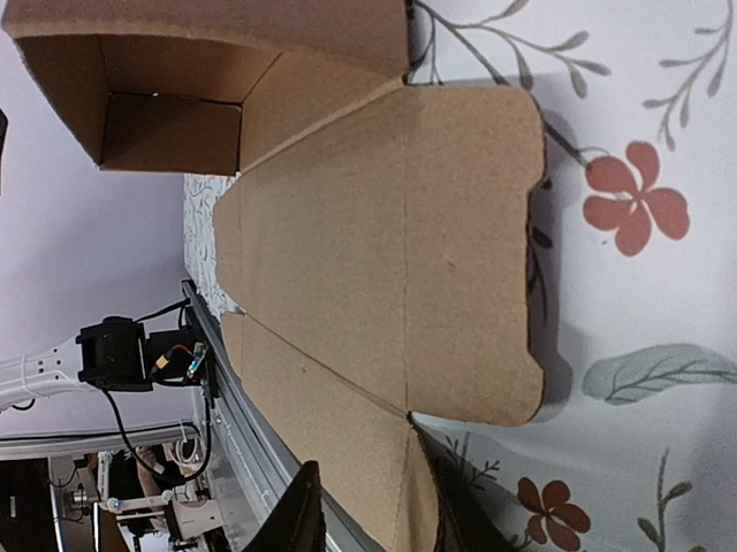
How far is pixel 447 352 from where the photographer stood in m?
0.085

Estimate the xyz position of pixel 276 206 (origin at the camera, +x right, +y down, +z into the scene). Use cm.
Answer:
(-4.3, -3.1, 17.6)

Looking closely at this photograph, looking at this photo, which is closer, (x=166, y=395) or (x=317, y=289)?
(x=317, y=289)

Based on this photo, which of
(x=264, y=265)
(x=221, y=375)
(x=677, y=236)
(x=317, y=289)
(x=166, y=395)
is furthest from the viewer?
(x=166, y=395)

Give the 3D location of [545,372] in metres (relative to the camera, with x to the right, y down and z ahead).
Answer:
(0.033, 0.019, 0.067)

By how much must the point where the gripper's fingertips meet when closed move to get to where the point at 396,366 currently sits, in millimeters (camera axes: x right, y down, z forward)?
(6, -28, 8)

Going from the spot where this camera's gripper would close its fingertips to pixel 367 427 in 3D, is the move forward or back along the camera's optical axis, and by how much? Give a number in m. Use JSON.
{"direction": "forward", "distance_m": 0.023}

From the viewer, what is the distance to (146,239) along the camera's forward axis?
59.2cm

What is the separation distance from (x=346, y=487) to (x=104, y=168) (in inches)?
8.34

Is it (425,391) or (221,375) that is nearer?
(425,391)

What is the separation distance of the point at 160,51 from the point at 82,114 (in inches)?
1.84

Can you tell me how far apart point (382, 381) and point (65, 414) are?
0.805 metres

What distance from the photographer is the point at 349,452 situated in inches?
5.07

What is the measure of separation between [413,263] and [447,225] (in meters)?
0.014

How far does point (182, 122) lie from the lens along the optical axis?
208 mm

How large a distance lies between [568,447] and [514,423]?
12 mm

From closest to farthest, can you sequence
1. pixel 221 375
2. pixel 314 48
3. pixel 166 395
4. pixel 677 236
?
pixel 677 236
pixel 314 48
pixel 221 375
pixel 166 395

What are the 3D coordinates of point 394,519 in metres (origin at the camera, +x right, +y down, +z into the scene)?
(0.007, 0.076, 0.105)

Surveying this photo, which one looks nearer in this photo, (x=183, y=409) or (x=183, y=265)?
(x=183, y=265)

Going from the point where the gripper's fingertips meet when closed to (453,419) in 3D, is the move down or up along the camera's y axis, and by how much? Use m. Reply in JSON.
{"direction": "up", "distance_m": 0.019}

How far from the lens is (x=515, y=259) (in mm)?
68

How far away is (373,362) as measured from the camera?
0.365ft

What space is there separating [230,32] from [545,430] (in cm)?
10.0

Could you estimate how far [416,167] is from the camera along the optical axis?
89 mm

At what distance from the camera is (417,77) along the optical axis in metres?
0.091

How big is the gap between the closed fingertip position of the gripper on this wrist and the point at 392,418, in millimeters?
18

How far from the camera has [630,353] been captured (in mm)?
53
